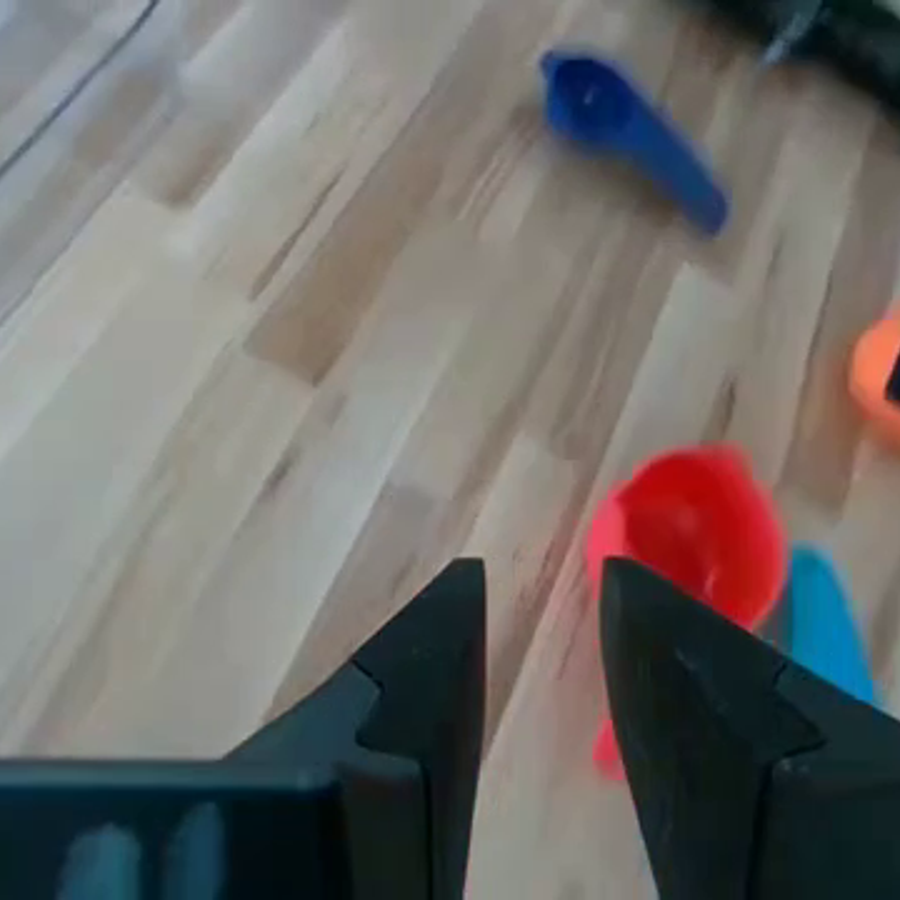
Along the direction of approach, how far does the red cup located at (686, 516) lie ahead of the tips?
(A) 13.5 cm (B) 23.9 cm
(B)
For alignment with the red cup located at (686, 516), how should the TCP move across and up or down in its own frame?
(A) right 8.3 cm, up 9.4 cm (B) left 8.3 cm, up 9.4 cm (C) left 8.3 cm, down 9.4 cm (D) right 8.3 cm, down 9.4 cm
(D)
